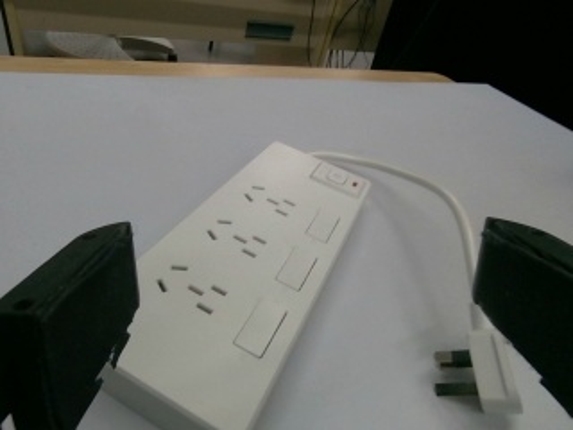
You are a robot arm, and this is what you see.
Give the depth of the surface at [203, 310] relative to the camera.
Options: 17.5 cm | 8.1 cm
17.5 cm
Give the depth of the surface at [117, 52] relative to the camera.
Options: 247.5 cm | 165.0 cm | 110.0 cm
165.0 cm
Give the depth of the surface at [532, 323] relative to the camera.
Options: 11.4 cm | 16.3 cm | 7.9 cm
7.9 cm
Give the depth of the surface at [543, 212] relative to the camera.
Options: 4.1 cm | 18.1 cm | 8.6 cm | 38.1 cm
38.1 cm
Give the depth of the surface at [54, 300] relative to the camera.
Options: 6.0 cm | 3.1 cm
6.0 cm
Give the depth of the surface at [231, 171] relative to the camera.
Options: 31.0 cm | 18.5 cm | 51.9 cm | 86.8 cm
31.0 cm
